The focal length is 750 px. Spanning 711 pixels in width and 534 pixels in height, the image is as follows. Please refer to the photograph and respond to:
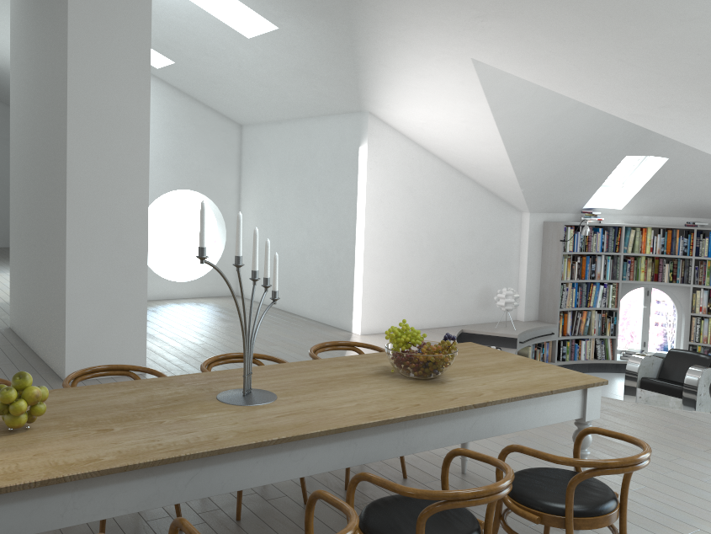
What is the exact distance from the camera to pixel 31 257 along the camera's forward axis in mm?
7389

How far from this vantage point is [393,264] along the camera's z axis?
9.00m

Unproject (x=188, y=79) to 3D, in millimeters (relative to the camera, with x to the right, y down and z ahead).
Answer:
(-2278, -2547, 10019)

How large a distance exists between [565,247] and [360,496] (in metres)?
6.62

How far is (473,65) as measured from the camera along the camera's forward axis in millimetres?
6443

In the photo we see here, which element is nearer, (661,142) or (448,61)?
(448,61)

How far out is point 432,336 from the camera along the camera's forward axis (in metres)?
8.92

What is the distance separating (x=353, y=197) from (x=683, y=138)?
12.4 feet

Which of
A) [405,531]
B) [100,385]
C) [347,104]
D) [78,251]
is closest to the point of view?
[405,531]

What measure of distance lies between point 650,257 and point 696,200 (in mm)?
1014

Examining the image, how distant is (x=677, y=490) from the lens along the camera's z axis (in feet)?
14.9

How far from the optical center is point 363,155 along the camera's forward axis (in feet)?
28.4

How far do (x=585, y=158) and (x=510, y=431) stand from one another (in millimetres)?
6128

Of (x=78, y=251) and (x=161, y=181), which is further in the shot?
(x=161, y=181)

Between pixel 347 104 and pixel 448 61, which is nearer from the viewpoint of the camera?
pixel 448 61

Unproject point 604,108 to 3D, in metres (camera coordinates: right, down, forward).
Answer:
(2.10, -1.34, 6.31)

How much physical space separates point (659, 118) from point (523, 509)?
13.6 ft

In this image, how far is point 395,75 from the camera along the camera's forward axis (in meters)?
7.27

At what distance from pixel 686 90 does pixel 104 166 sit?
467 cm

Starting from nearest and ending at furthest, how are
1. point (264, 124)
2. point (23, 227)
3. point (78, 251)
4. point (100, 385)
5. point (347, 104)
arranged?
point (100, 385) < point (78, 251) < point (23, 227) < point (347, 104) < point (264, 124)

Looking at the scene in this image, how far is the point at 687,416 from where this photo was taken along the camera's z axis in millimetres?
6068

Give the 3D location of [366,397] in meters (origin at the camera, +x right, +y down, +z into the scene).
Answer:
(0.05, 0.58, 3.34)

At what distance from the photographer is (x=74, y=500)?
241 cm
